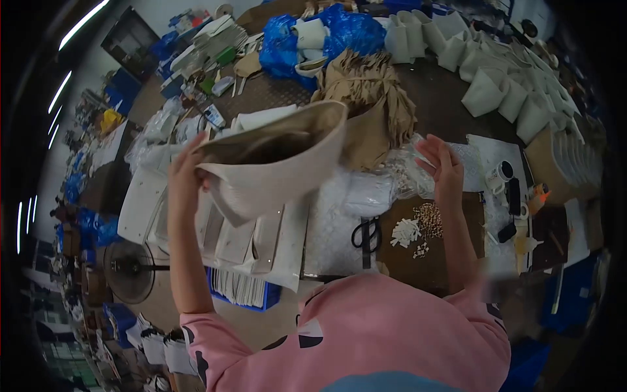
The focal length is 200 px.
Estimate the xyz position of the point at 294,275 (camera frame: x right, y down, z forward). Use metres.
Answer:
(-0.054, 0.266, 0.705)

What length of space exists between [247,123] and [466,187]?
3.060 feet

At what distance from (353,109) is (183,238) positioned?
607 millimetres

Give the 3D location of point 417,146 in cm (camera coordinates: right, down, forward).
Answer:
(20.0, -10.3, 32.3)

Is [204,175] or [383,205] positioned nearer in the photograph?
[204,175]

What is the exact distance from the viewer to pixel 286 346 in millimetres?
237

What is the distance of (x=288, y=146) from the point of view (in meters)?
0.429

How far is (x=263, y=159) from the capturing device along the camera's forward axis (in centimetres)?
42.8

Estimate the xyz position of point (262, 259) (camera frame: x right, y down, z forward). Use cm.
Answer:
(-16.3, 19.9, 67.1)

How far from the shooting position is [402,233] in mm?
641

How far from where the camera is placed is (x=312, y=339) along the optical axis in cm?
23.9

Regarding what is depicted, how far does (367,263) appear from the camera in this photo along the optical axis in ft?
2.156

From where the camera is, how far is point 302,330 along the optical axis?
25.8cm

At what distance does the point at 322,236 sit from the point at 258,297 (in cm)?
81.5

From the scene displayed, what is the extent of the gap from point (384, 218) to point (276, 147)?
459mm

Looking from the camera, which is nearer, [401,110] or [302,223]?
[401,110]

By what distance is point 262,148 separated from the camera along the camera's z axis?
400 mm

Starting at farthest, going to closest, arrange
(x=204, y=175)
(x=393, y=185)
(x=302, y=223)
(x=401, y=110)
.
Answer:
(x=302, y=223)
(x=393, y=185)
(x=401, y=110)
(x=204, y=175)

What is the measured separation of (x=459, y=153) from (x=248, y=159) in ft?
2.689

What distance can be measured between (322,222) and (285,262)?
203 mm

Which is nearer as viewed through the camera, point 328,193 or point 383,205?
point 383,205

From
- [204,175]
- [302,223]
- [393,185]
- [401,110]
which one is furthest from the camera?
[302,223]

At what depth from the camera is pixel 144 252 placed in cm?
115.9
